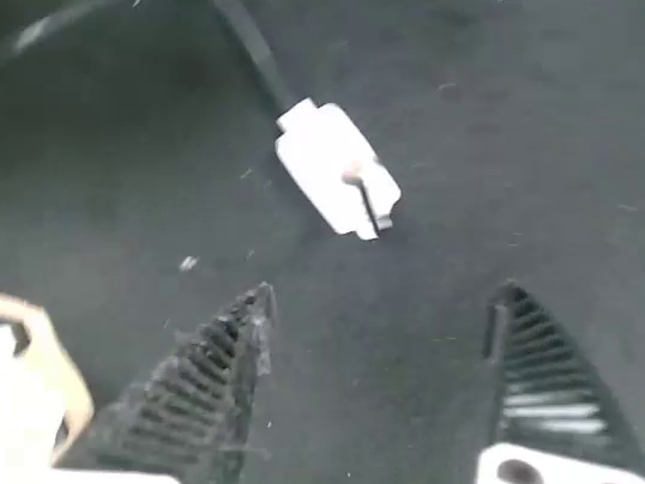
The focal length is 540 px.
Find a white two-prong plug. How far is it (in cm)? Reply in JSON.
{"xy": [329, 158], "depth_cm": 24.3}
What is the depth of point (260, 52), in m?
0.225
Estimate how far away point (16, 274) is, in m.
0.235
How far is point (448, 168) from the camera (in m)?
0.259
